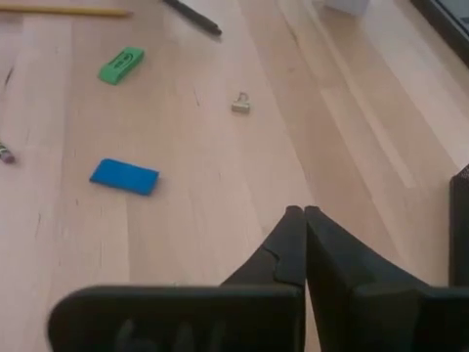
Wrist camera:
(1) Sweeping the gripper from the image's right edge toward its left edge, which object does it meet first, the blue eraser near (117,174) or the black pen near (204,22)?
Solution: The black pen.
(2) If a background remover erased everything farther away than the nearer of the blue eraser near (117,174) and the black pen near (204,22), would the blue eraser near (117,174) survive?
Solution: Yes.
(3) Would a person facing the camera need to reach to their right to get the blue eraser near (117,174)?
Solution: Yes.
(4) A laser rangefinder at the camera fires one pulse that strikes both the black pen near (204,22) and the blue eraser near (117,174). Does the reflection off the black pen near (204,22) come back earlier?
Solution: No.
